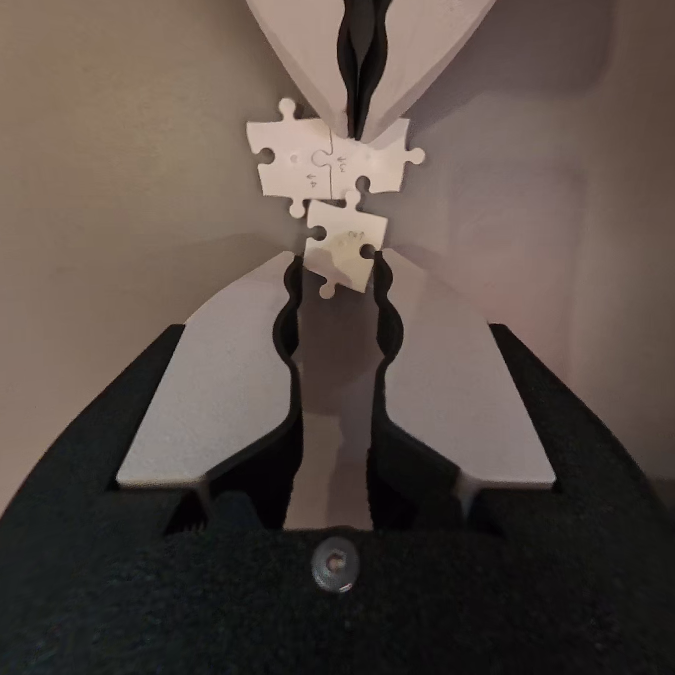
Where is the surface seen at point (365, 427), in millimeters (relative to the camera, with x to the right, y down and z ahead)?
(12, 38, 184)

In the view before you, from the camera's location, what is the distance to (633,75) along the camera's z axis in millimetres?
130

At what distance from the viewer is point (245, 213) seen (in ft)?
0.479

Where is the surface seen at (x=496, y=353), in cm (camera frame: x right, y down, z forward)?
(3.4, 0.3, 8.6)

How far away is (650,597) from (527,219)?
0.129 meters

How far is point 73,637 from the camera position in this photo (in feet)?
0.158

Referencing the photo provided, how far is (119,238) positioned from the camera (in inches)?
5.85

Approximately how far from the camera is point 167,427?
0.073 meters

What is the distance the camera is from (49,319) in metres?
0.160

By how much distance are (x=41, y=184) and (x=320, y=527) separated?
187 mm

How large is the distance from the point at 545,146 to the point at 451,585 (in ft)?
0.485

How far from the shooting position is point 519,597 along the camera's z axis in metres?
0.050

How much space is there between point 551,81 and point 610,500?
13.8cm

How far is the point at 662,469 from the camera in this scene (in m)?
0.197

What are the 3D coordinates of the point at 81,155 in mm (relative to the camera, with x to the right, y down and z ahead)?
(-92, -66, 136)

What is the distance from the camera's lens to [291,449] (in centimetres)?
7.7

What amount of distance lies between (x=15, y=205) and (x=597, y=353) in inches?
9.37
